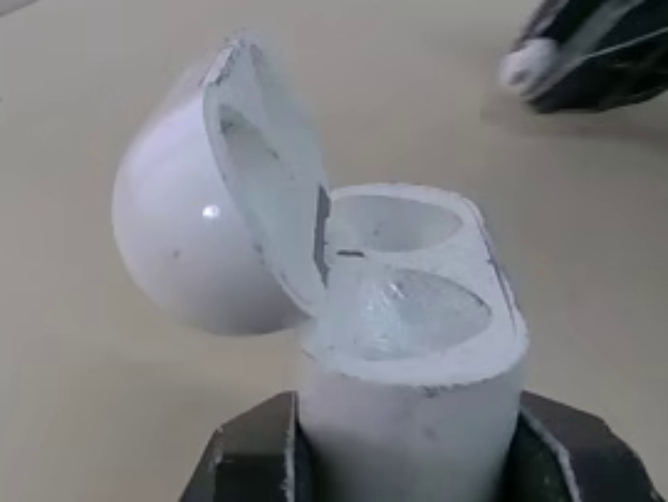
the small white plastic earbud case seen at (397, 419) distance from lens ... 7.6 cm
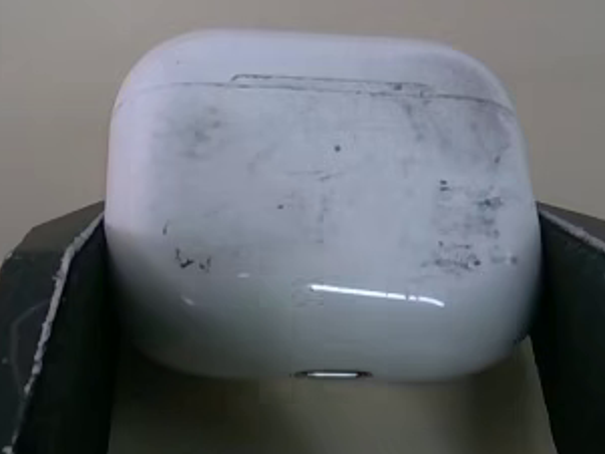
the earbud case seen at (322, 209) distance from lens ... 8.4 cm
